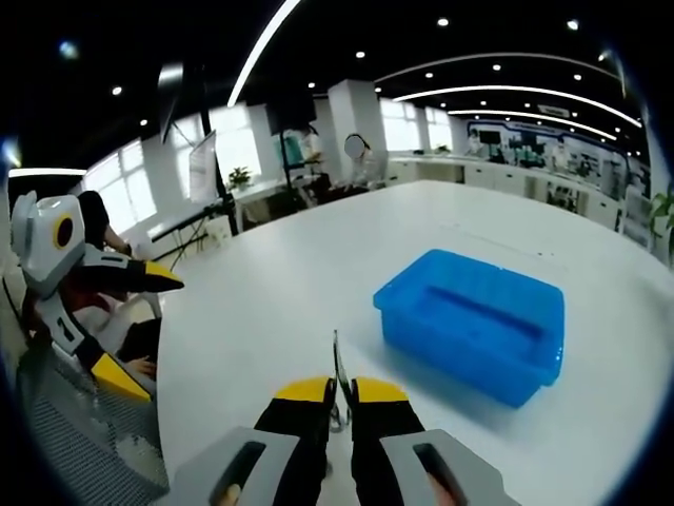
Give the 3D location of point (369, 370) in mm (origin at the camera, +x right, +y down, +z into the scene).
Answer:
(26, 89, 182)

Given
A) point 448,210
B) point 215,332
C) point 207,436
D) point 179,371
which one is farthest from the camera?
point 448,210

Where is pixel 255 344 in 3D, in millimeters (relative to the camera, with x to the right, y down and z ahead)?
(-95, 83, 228)

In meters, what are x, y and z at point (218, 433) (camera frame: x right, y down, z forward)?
(-0.104, 0.140, 0.130)

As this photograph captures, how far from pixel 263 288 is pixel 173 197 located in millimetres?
4241

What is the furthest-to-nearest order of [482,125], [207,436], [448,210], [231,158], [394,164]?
[482,125], [231,158], [394,164], [448,210], [207,436]

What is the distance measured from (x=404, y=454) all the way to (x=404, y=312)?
130 millimetres

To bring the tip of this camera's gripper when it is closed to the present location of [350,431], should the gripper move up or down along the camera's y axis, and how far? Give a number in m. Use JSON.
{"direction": "down", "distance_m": 0.058}

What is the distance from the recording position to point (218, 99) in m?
2.756

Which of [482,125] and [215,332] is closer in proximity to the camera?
[215,332]

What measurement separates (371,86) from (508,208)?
14.225 feet

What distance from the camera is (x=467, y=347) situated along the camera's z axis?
0.133 meters

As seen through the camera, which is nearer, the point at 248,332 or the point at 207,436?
the point at 207,436

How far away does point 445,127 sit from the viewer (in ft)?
16.052

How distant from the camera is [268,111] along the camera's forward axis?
1.586 m

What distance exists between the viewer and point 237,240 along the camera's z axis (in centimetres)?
57.7

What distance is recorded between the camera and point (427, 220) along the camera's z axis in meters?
0.483

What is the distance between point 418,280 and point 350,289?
0.316ft

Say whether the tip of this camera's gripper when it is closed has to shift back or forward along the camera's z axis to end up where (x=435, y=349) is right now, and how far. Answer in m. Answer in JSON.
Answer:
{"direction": "forward", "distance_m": 0.033}

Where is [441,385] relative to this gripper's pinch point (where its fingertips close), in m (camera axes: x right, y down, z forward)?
(0.080, 0.034, 0.027)

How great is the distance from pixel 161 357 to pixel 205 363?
0.087 m

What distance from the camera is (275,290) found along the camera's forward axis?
0.320 m

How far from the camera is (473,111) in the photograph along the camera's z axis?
4.178 m

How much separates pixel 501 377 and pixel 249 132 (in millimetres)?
4780

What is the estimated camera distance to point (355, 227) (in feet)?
1.661

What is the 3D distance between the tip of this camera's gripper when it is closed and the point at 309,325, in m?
0.127

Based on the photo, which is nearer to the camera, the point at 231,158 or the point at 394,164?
the point at 394,164
